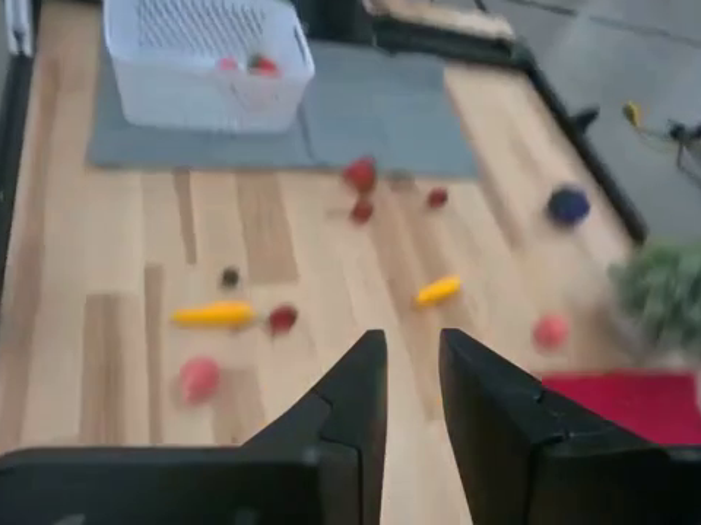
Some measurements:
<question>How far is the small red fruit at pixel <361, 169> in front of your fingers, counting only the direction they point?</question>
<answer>43.3 centimeters ahead.</answer>
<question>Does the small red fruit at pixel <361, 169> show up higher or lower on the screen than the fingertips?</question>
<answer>The small red fruit at pixel <361, 169> is higher in the picture.</answer>
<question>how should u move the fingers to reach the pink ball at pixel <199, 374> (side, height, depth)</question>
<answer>Roughly 13.4 centimeters left, 13.9 centimeters down and 19.7 centimeters forward.</answer>
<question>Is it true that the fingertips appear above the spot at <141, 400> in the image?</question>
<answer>Yes.</answer>
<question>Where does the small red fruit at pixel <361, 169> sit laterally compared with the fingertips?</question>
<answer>About 1.9 centimeters left.</answer>
